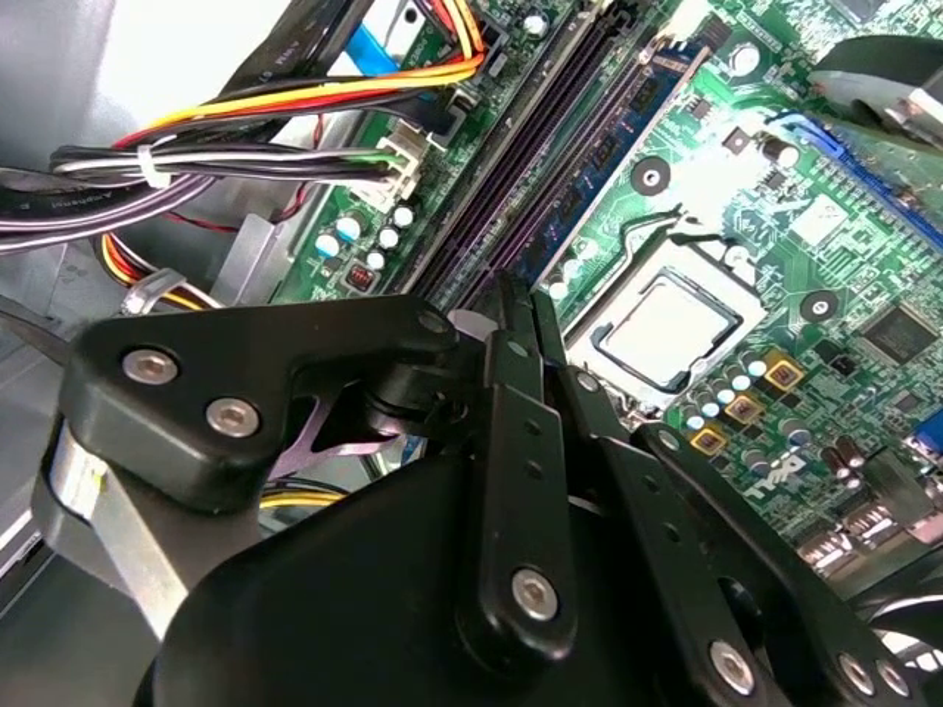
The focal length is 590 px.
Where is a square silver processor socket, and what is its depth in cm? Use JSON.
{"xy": [675, 312], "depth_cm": 19.6}
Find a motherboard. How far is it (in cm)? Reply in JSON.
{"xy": [669, 162], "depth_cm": 17.6}
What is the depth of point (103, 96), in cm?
19.7
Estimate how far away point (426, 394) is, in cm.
11.4
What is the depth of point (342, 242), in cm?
19.3
